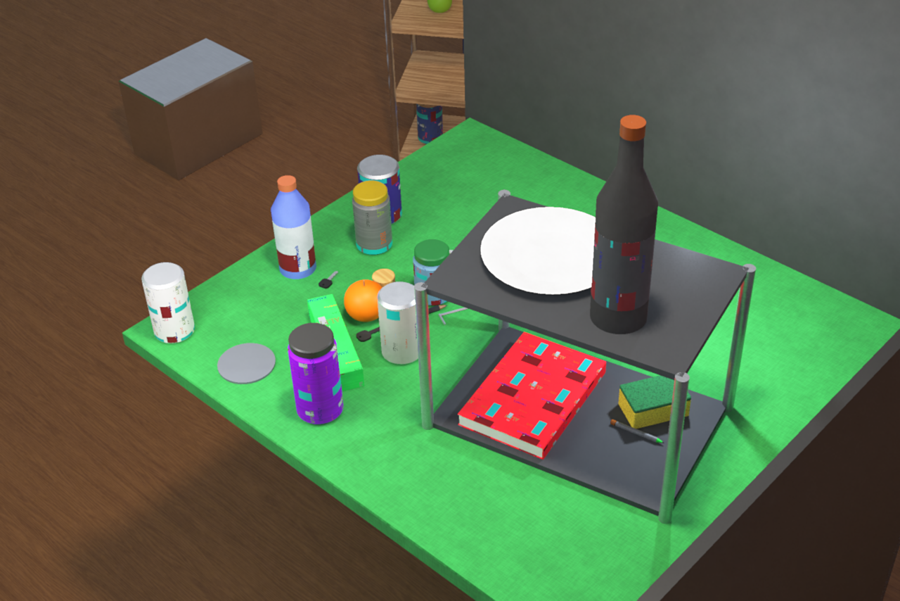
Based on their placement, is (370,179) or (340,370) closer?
(340,370)

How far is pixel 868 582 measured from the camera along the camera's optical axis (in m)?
2.328

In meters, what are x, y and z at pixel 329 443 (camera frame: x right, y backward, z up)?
(-0.179, -1.935, -0.212)

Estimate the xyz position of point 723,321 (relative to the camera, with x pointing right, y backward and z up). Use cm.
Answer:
(44.5, -211.9, -3.4)

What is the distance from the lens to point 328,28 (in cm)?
466.1

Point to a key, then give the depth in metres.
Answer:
[366,334], 2.111 metres

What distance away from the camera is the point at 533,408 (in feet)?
6.339

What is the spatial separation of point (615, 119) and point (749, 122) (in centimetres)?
28.3

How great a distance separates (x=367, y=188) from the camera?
2.220 m

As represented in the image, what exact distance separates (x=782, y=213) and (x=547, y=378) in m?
0.521

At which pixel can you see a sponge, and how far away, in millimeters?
(648, 401), 1913 millimeters

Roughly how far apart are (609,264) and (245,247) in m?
2.215

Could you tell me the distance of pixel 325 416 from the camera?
195.1 centimetres

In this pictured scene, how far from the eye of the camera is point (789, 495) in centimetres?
170.7

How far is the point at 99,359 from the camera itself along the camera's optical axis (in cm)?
335.5

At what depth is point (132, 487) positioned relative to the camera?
9.898 ft

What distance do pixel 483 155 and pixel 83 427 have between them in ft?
4.285

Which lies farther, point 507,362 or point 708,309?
point 507,362

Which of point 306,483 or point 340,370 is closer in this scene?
point 340,370
